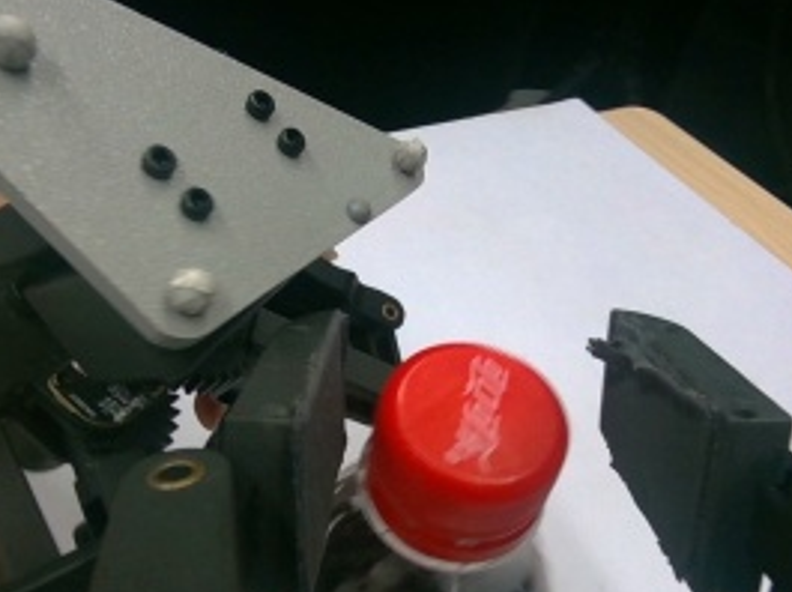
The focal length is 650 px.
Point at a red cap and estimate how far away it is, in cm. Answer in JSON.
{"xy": [467, 444], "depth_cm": 8.9}
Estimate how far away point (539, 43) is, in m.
1.463
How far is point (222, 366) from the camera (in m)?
0.131
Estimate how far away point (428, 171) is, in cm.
49.2
